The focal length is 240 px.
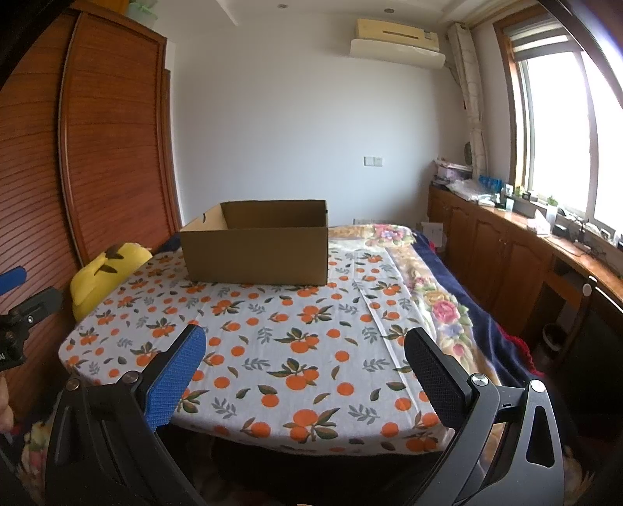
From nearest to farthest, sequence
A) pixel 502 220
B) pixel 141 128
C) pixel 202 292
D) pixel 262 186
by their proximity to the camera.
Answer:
1. pixel 202 292
2. pixel 141 128
3. pixel 502 220
4. pixel 262 186

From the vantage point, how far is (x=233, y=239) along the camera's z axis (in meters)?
0.439

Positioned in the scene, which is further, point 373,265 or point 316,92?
point 316,92

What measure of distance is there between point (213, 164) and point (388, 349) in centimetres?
228.5

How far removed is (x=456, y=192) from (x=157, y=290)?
1998 millimetres

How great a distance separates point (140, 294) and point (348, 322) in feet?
1.468

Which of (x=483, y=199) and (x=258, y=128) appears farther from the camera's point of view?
(x=258, y=128)

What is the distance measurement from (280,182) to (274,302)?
1.891 meters

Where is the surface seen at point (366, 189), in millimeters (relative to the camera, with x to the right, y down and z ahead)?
(572, -639, 2129)

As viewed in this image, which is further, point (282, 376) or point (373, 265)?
point (373, 265)

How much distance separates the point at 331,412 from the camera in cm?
23.2

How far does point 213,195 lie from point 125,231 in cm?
142.1

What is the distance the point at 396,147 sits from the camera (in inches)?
76.23

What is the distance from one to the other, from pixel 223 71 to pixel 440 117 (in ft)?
6.972

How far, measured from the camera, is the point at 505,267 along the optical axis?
3.467 feet

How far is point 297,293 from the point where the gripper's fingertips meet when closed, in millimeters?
332

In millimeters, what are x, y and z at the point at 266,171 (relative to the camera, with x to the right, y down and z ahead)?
(-354, -802, 2103)

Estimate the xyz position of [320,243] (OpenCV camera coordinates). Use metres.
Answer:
(0.028, -0.027, 0.435)

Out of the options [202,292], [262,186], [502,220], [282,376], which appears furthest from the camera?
[262,186]

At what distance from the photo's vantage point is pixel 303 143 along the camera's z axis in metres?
1.982

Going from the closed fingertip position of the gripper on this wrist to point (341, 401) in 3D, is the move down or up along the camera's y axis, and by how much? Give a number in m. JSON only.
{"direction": "down", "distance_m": 0.133}

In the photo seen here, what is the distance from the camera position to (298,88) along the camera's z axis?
175.5 cm

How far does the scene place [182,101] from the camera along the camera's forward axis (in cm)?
179.0

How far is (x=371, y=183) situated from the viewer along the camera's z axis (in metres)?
2.100

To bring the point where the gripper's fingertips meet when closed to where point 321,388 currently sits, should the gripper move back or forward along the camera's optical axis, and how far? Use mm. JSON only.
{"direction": "forward", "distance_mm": 136}

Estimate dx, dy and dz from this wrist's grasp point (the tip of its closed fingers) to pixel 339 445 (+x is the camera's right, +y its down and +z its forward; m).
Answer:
(0.037, 0.169, 0.073)

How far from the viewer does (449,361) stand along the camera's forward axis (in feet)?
0.250
